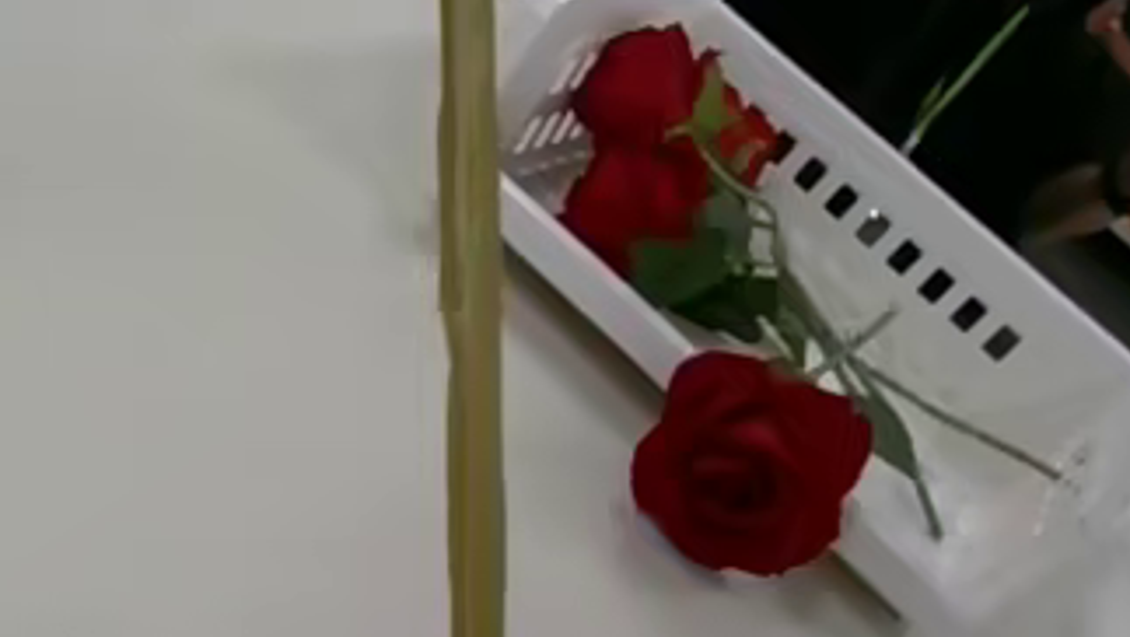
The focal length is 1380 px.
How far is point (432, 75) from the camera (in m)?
0.824
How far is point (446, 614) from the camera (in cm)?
47.5
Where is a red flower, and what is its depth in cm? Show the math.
Position in the image: (729, 456)
Opposite edges: (702, 565), (792, 376)
Size in pixels = √((792 − 702)² + (565 − 376)²) = 209 px
Physical size ≈ 8.8 cm
Distance from the camera = focal length × physical size ÷ size in pixels = 1380 × 8.8 ÷ 209 = 58.1 cm
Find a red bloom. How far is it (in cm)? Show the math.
Position in the image: (641, 82)
Opposite edges: (593, 134), (687, 39)
Size in pixels = √((687 − 593)² + (134 − 39)²) = 134 px
Physical size ≈ 7.3 cm
Distance from the camera = focal length × physical size ÷ size in pixels = 1380 × 7.3 ÷ 134 = 75.2 cm
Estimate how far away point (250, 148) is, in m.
0.638
